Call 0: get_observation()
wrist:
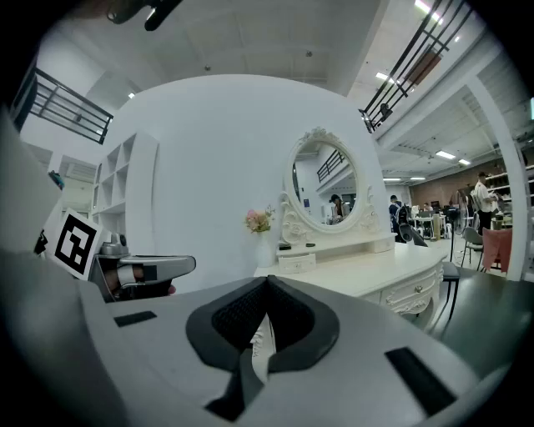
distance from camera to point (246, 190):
80 cm
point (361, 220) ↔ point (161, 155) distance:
166 cm
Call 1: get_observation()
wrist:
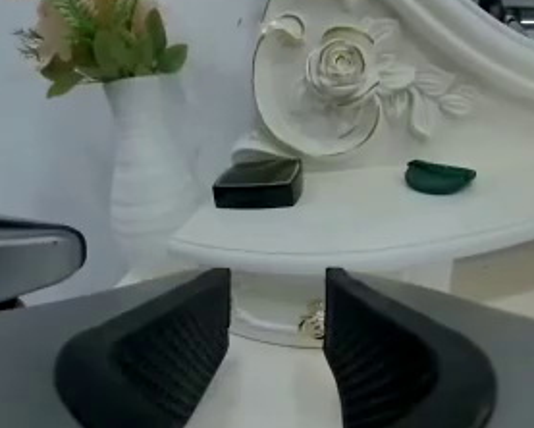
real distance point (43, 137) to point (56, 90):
24 cm
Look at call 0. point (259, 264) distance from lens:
67 cm
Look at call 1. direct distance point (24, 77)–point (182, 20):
30 cm
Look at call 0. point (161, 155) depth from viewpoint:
89 cm
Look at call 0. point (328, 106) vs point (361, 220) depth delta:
11 cm
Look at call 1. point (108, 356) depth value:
5 cm
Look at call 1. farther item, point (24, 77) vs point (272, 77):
Point (24, 77)
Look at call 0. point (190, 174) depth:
85 cm
